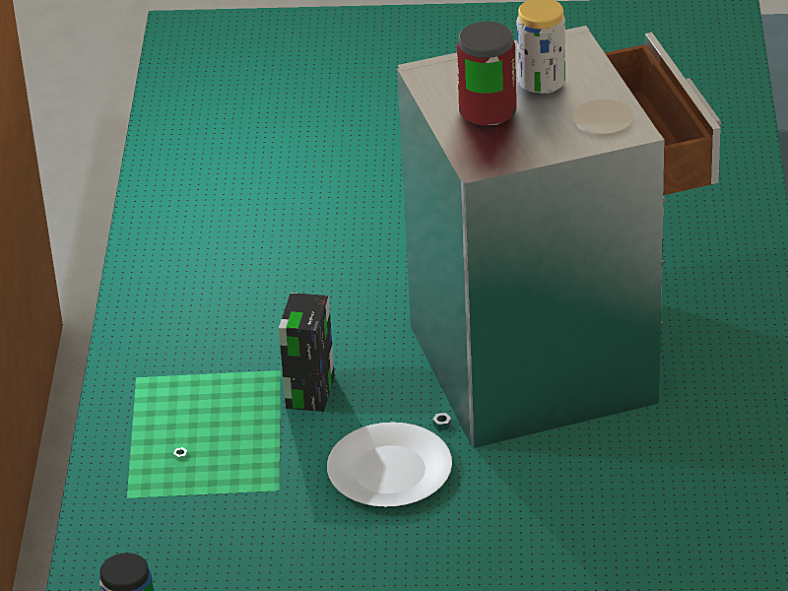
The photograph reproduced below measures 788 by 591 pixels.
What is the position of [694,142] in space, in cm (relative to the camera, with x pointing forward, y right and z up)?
(411.1, 45.3, 23.1)

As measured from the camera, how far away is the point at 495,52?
13.186 ft

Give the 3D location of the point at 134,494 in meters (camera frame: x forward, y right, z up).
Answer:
(4.259, -0.405, -0.311)

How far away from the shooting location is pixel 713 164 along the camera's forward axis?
163.18 inches

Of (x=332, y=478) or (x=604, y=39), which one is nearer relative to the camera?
(x=332, y=478)

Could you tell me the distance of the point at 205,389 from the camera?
175.20 inches

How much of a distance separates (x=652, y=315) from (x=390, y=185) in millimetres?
770

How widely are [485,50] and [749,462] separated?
0.79m

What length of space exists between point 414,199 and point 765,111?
3.133 feet

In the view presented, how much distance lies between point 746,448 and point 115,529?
3.250ft

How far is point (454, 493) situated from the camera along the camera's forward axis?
13.874ft

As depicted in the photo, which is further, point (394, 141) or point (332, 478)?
point (394, 141)

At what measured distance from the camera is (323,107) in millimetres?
5068

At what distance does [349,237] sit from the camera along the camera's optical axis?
475.3 cm

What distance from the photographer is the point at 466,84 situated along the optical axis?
4063 millimetres

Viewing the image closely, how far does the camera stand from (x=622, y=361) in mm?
4295

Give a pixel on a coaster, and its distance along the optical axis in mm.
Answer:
(603,117), 4097 mm
